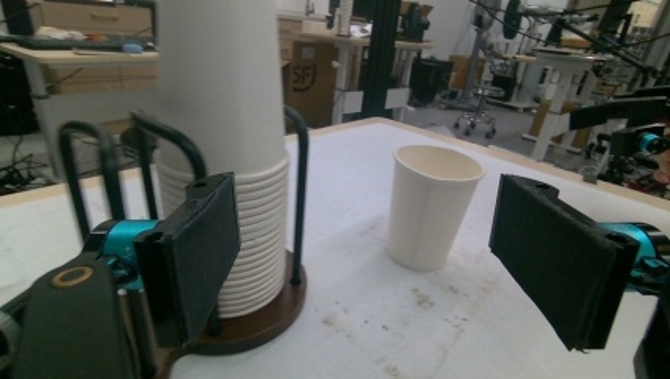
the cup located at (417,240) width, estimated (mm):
58
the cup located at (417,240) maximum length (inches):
4
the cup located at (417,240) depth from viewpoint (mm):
275
